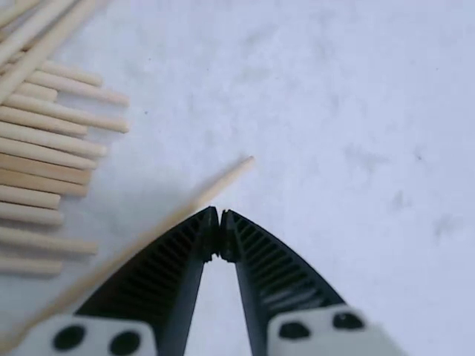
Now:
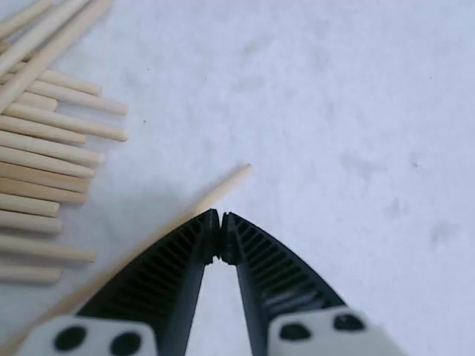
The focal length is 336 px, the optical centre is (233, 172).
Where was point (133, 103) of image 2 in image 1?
[135, 94]
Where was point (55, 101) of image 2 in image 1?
[55, 91]
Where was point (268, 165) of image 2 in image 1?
[271, 158]
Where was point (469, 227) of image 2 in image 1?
[473, 220]
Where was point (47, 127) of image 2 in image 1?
[47, 118]
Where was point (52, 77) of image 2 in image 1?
[52, 67]
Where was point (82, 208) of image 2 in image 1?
[83, 199]
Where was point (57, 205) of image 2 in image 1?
[58, 197]
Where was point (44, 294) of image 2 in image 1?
[45, 287]
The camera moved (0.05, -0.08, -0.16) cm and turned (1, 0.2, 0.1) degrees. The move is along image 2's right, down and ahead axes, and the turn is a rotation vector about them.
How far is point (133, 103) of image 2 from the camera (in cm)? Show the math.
Match in image 1: (135, 94)
Lens distortion: small
With the camera's turn undone = (135, 94) rotated by (-1, -0.2, -0.1) degrees = (134, 100)
Shift in y = 100 - 103 = -3 px, too small to triangulate
Estimated depth ≈ 14.1 cm
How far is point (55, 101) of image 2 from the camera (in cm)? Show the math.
Match in image 1: (55, 91)
Lens distortion: small
With the camera's turn undone = (55, 91) rotated by (-1, -0.2, -0.1) degrees = (54, 97)
Shift in y = 97 - 101 = -4 px, too small to triangulate
Estimated depth ≈ 12.8 cm
